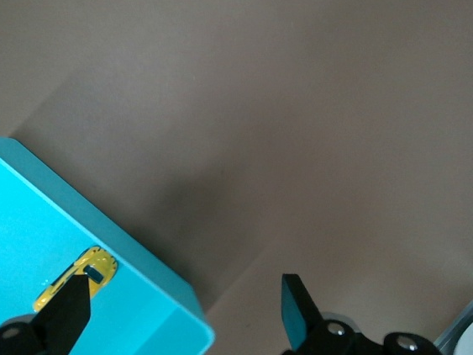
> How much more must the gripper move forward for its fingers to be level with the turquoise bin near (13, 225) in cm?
21.4
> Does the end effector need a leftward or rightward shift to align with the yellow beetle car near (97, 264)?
left
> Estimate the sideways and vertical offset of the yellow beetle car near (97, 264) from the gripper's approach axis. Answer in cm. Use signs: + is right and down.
[-11.4, 7.7]
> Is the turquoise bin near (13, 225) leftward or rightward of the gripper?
left
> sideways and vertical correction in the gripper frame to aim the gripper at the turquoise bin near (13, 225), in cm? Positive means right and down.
[-21.9, 3.7]
